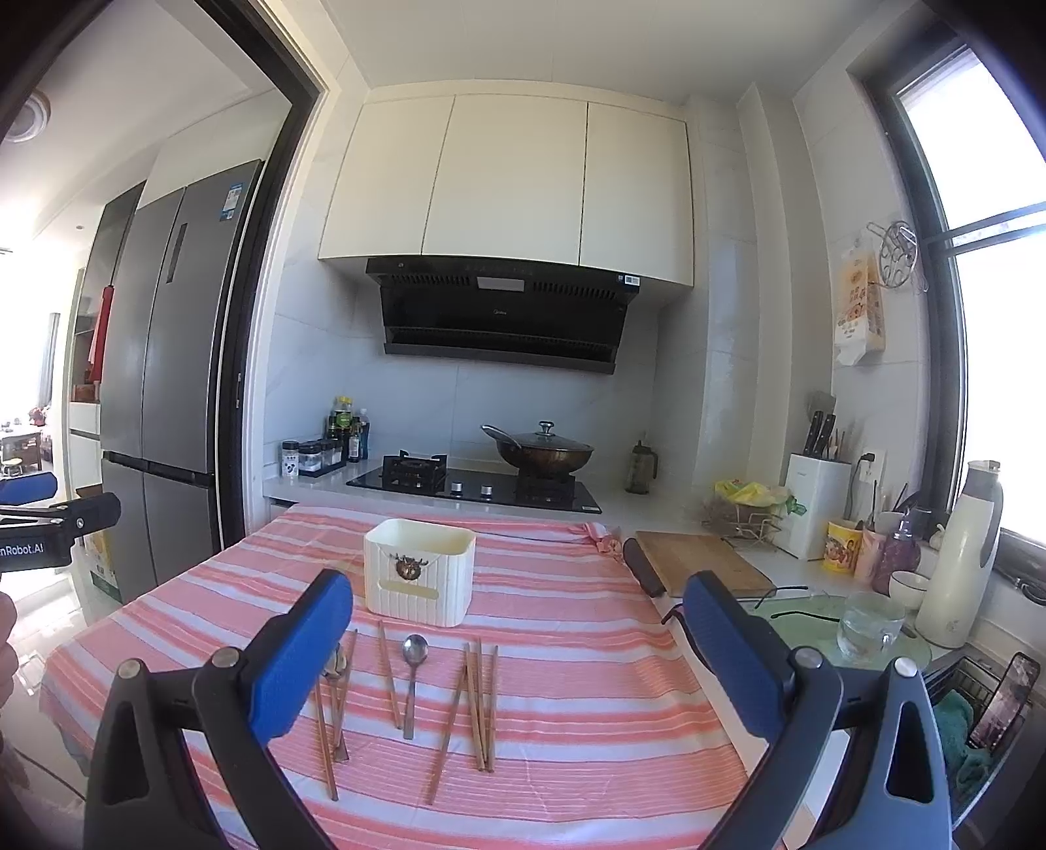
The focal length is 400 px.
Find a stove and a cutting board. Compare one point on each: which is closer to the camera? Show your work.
Stove: at (423, 476), depth ≈ 127.8 cm
Cutting board: at (677, 556), depth ≈ 75.1 cm
Depths: 75.1 < 127.8
Answer: cutting board
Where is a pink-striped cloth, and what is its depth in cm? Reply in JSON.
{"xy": [615, 750], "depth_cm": 33.3}
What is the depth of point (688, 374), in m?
1.189
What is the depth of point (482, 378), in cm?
156.4
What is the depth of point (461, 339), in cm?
144.0
